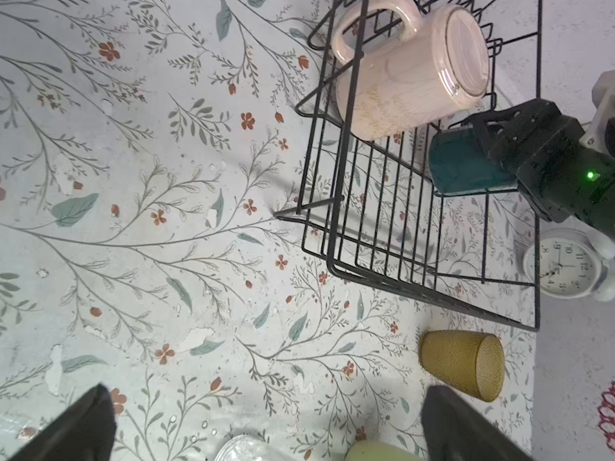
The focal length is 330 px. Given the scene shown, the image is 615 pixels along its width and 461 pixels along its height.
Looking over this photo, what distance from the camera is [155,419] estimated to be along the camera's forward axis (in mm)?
255

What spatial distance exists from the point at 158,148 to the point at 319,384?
0.27m

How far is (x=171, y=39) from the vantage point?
0.895ft

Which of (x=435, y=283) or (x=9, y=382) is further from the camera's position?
(x=435, y=283)

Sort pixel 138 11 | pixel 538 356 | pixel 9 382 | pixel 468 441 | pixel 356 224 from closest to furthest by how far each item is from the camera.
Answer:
1. pixel 468 441
2. pixel 9 382
3. pixel 138 11
4. pixel 356 224
5. pixel 538 356

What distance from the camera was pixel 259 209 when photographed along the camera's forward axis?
32.2 centimetres

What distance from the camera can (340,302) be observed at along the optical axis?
0.39m

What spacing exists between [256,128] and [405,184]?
242 mm

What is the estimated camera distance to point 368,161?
42.6 cm

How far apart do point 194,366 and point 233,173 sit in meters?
0.16

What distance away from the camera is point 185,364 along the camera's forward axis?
10.68 inches

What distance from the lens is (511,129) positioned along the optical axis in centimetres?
35.5

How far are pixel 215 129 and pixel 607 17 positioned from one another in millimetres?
658

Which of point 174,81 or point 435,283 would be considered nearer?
point 174,81

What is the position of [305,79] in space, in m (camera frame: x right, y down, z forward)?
(-0.005, -0.160, 0.367)

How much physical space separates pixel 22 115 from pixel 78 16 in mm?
84

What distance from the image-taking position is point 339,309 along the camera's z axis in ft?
1.26

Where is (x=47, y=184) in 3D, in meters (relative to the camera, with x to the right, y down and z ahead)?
(-0.183, -0.030, 0.214)

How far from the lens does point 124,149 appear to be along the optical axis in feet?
0.81

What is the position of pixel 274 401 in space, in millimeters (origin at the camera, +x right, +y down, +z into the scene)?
(-34, 154, 326)

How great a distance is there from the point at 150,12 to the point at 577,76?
774mm

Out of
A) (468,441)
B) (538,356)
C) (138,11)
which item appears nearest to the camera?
(468,441)

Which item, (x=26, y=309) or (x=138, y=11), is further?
(x=138, y=11)
